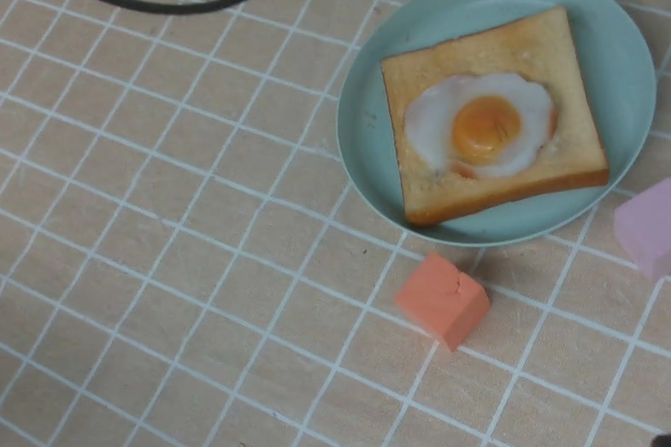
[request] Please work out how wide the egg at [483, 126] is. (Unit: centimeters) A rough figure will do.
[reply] around 9 centimeters
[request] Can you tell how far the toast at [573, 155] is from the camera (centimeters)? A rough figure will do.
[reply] around 43 centimeters
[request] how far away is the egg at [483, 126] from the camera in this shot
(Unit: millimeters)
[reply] around 438 millimeters
